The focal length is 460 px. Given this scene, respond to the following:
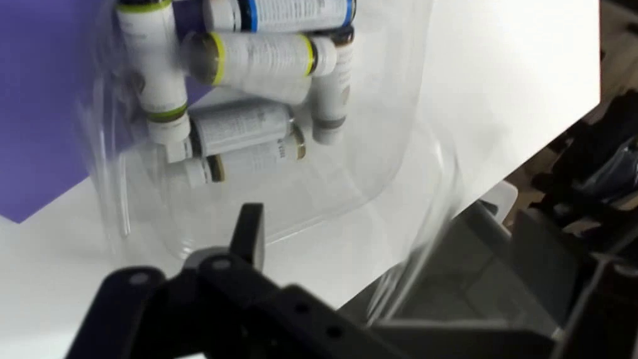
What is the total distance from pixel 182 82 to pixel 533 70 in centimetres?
30.1

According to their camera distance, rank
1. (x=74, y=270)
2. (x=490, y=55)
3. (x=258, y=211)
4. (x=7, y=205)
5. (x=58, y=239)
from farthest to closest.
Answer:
1. (x=490, y=55)
2. (x=74, y=270)
3. (x=58, y=239)
4. (x=7, y=205)
5. (x=258, y=211)

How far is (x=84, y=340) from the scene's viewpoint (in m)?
0.09

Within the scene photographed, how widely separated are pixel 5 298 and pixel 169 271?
0.11 metres

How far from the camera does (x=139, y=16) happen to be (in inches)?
7.67

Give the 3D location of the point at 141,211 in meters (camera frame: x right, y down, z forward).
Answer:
(-0.119, 0.021, 0.304)

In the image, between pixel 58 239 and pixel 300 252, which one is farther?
pixel 300 252

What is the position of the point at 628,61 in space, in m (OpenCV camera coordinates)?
(1.222, -0.468, 1.856)

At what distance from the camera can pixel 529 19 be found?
34.8cm

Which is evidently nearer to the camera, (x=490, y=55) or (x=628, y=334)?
(x=628, y=334)

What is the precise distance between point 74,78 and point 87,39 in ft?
0.07

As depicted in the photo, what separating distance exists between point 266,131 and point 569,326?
206mm

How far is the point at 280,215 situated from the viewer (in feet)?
1.21

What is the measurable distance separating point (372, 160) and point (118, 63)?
209mm

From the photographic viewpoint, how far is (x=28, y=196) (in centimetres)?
25.7

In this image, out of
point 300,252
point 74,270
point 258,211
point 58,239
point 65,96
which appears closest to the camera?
point 258,211

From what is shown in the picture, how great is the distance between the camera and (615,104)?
1.56m

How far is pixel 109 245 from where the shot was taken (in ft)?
1.02

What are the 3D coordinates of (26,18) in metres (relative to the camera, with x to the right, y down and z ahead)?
(-0.129, -0.071, 0.198)

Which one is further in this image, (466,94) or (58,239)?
(466,94)

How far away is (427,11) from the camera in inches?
11.79

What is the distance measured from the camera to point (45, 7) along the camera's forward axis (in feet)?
0.65

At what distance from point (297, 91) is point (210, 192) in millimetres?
118
